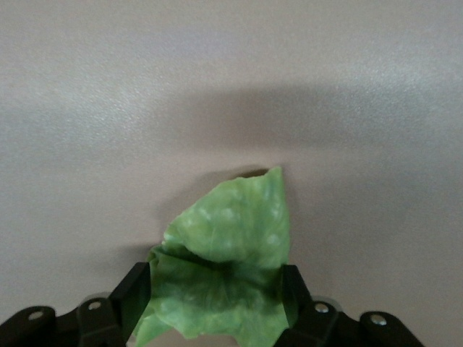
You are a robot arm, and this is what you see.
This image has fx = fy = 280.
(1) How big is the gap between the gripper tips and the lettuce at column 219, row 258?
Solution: Estimated at 3.2cm.
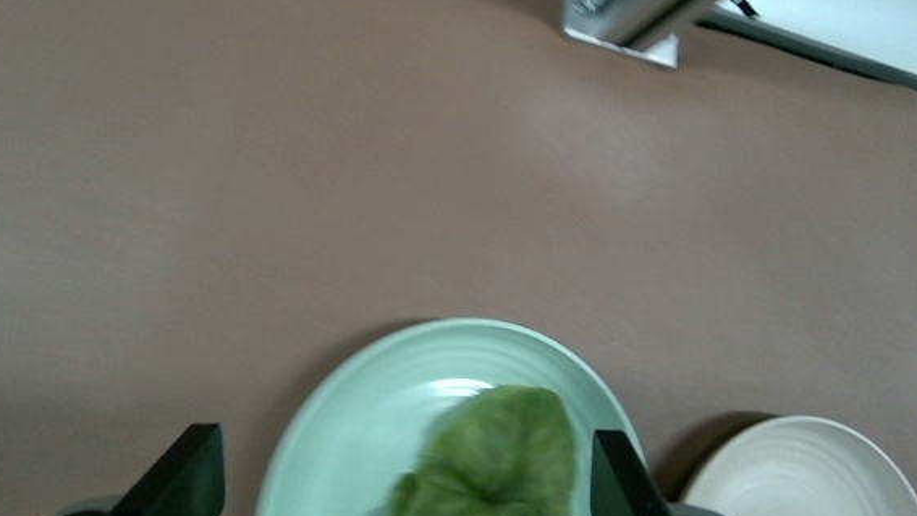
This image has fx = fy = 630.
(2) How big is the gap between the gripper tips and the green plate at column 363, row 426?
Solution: Estimated at 15.2cm.
